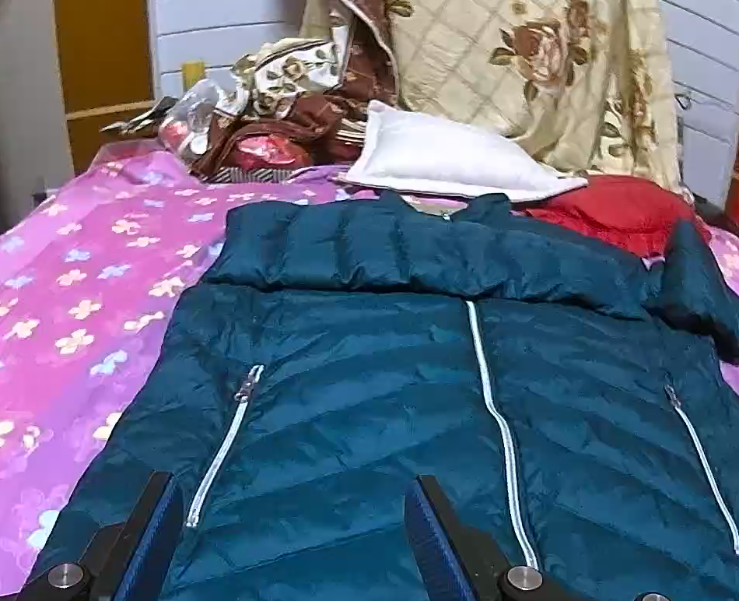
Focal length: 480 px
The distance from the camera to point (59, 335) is 40 centimeters.
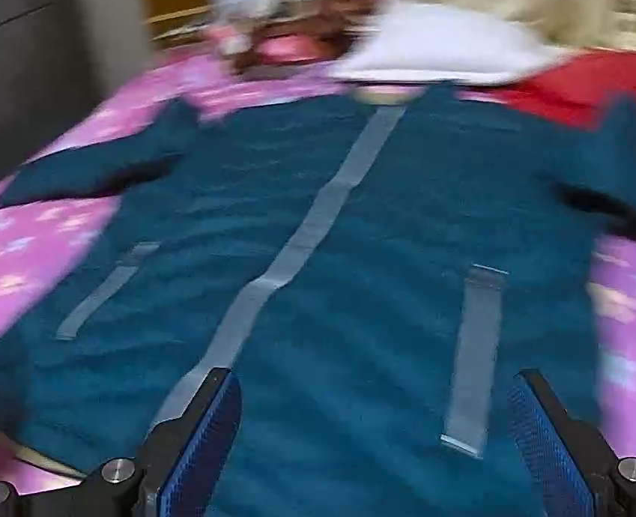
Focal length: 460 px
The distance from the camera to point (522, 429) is 10 centimeters.
